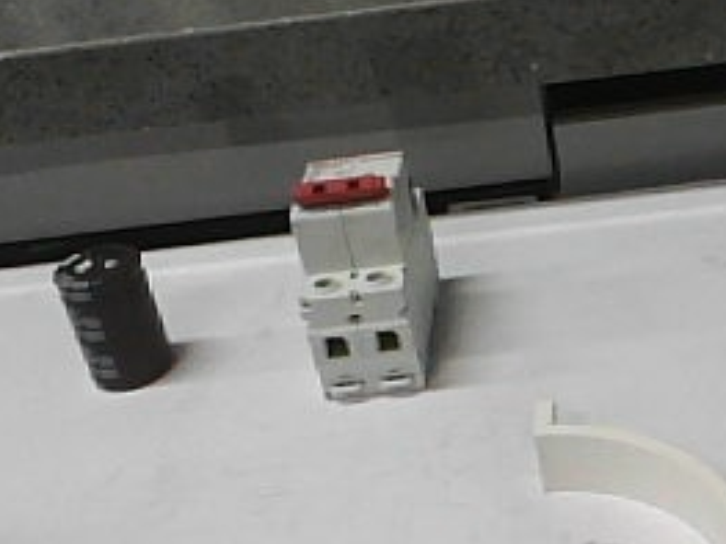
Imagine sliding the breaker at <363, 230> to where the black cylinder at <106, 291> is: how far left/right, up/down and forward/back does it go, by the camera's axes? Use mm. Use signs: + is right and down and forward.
[-93, 20, 24]
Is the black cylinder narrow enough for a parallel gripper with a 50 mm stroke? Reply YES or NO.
YES
